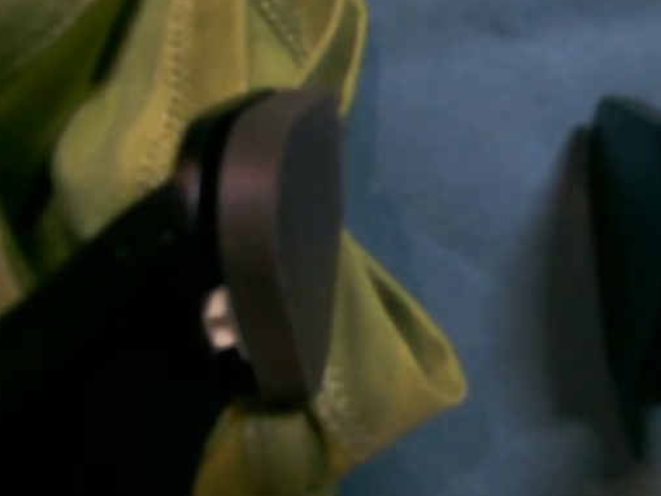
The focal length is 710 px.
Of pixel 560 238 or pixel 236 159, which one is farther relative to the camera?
pixel 560 238

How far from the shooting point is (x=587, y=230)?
114 mm

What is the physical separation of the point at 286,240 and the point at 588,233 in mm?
56

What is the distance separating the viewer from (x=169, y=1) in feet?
0.384

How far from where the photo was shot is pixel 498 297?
0.404ft

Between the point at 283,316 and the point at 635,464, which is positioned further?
the point at 635,464

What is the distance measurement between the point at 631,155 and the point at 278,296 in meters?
0.047

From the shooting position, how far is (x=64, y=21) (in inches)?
4.78

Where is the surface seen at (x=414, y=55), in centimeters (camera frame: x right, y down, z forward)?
(1.5, -3.5, 12.5)

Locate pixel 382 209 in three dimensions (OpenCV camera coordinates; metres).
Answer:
(0.010, -0.007, 0.132)

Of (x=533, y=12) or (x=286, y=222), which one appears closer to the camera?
(x=286, y=222)

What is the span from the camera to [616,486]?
11.7 cm

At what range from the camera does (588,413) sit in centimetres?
11.8

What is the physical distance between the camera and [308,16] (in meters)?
0.116

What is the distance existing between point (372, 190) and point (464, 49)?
0.031 metres

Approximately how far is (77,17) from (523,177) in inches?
3.05

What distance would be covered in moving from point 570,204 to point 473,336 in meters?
0.030

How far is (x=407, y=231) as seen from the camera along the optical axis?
0.426ft

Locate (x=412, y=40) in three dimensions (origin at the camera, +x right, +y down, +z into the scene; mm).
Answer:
(15, -37, 125)

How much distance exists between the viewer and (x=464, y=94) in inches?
4.78
